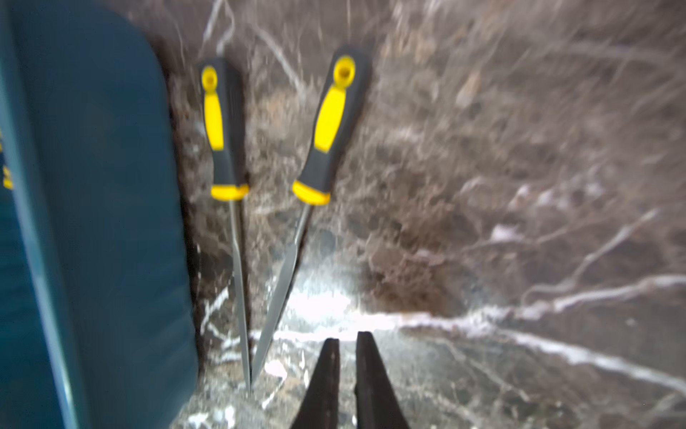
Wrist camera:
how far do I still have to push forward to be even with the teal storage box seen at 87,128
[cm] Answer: Roughly 3 centimeters.
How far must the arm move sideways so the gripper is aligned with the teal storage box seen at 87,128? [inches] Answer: Left 4 inches.
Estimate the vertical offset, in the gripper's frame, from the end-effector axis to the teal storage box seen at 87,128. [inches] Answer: Up 3 inches.
